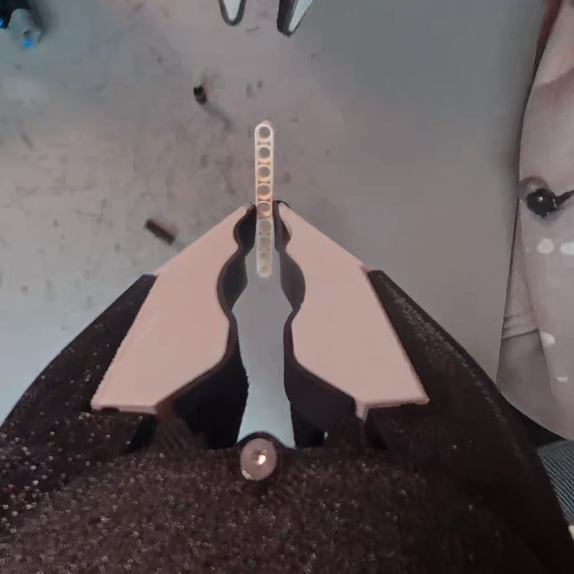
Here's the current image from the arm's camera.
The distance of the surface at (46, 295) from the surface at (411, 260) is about 195 mm.
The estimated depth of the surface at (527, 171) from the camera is 167 mm.
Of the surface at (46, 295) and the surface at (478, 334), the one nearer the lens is the surface at (46, 295).
